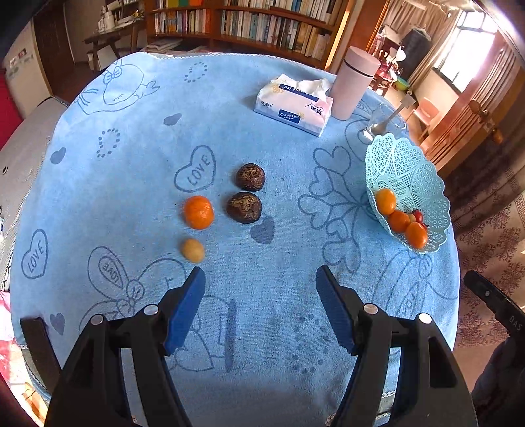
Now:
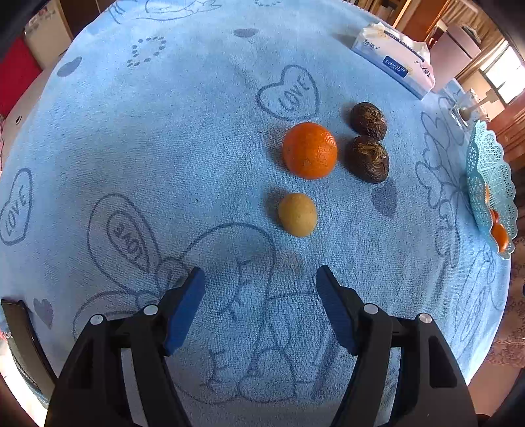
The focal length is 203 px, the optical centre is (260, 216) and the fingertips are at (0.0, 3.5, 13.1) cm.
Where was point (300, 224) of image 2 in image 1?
[192, 255]
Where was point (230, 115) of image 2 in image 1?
[158, 194]
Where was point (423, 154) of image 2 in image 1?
[309, 187]
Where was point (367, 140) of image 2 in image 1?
[240, 195]
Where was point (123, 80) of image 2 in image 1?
[96, 169]
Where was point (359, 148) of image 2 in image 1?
[232, 203]
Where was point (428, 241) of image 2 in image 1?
[313, 255]
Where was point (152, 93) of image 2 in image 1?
[115, 180]
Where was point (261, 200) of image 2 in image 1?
[176, 244]
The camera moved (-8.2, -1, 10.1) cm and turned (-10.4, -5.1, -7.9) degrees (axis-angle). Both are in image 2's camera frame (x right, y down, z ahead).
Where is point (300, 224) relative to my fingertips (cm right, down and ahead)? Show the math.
Same point in image 1: (192, 255)
Lens distortion: small
Corrected for the turn = (192, 255) rotated by (10.4, 5.1, 7.9) degrees = (210, 209)
Disparity in x = 210 − 300 = -90 px
Pixels from centre = 210 − 260 = -50 px
Depth = (focal length × move right − pixels from centre × move ahead) ÷ disparity = (203 × (-8.2) − (-50) × 10.1) ÷ (-90) = (-1664.6 − (-505)) ÷ (-90) = -1159.6 ÷ (-90) = 12.9 cm
Right of the camera = (x − centre x) × depth ÷ focal length = (300 − 260) × 12.9 ÷ 203 = 2.5 cm
Down from the camera = (y − centre y) × depth ÷ focal length = (224 − 216) × 12.9 ÷ 203 = 0.5 cm
Offset = (right, down, depth) − fingertips = (2.5, 0.5, 12.9) − (0.0, 3.5, 13.1) = (2.5, -3.0, -0.2) cm
Is that point where the fingertips would close? no
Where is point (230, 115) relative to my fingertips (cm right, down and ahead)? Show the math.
Same point in image 1: (158, 194)
Lens distortion: too large to triangulate
Estimated depth ≈ 14.9 cm
Right of the camera ≈ -2.4 cm
Down from the camera ≈ -8.3 cm
Offset = (right, down, depth) − fingertips = (-2.4, -8.3, 14.9) − (0.0, 3.5, 13.1) = (-2.4, -11.8, 1.8) cm
Is that point where the fingertips would close? no
